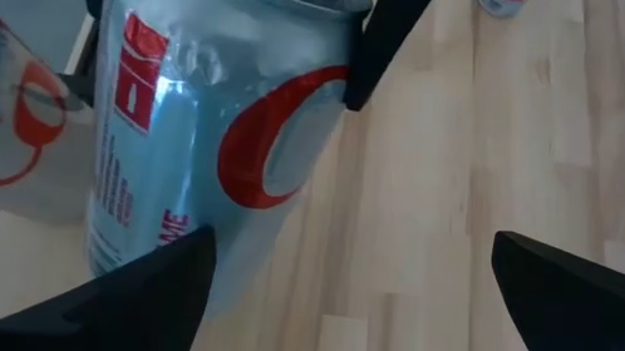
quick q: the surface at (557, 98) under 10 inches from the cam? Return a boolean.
false
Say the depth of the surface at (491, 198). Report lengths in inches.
Approximately 15.9 inches.
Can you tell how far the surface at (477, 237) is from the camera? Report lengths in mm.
That's 390 millimetres.
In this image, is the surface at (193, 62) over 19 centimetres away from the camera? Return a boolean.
false
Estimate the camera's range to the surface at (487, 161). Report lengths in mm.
Maybe 416 millimetres.
